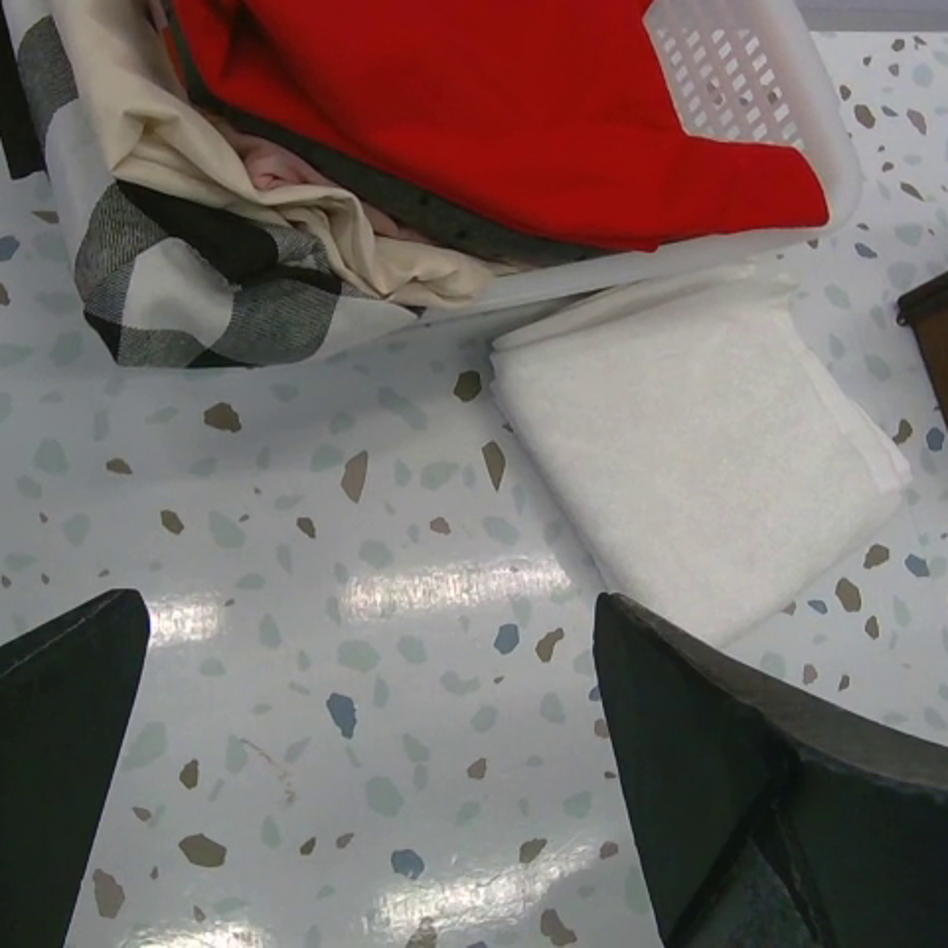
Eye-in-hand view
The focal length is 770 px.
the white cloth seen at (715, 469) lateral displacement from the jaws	16.6 centimeters right
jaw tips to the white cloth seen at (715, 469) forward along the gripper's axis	18.5 centimeters
